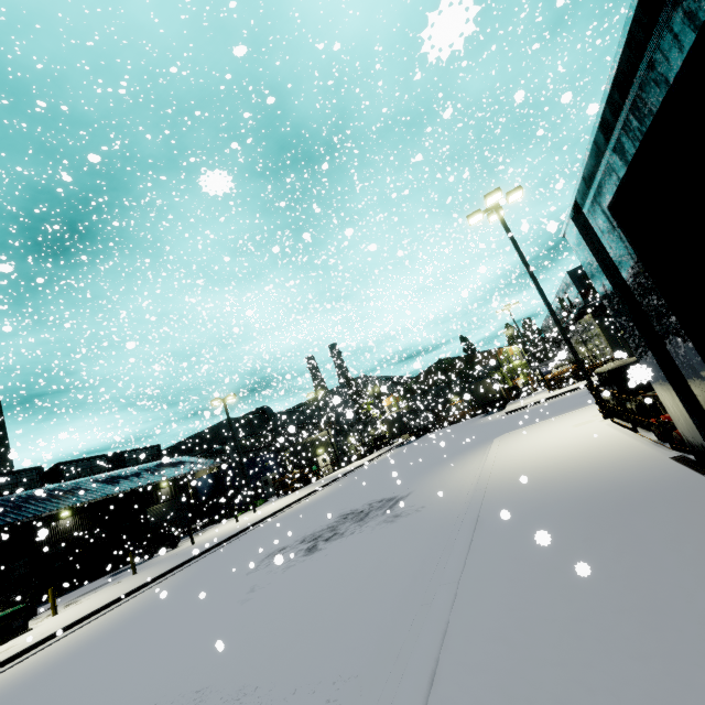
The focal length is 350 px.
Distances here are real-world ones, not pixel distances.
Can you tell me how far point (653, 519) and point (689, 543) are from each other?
2.76 feet

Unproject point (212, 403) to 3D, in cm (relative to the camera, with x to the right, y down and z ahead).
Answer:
(-1233, 450, 3095)

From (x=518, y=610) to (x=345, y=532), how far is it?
349 inches

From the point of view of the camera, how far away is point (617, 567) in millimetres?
4168

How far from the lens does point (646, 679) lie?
8.89 feet

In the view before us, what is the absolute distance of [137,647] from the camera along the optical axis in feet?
28.4

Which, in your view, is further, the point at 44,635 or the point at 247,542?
the point at 247,542

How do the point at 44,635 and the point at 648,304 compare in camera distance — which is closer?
the point at 648,304

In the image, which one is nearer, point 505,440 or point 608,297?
point 608,297

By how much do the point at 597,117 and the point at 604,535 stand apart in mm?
5467

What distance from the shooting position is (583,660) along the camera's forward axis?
122 inches

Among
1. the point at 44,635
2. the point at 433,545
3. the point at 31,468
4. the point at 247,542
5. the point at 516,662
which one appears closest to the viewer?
the point at 516,662

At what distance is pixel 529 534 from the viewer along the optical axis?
594 cm

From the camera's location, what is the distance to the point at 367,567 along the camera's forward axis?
8.05 metres

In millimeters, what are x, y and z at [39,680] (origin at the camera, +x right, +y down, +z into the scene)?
(-7995, 8360, 8992)

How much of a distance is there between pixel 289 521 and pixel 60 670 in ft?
36.0

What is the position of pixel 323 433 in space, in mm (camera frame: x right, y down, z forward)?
(-3688, 10228, 44531)

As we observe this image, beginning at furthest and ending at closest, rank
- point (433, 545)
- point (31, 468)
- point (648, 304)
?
1. point (31, 468)
2. point (433, 545)
3. point (648, 304)

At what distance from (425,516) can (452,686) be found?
7.32 metres

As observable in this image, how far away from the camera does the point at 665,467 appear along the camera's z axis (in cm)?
655

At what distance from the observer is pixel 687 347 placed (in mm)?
5191

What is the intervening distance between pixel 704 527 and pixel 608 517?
128 centimetres

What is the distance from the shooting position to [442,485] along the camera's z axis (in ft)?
44.9
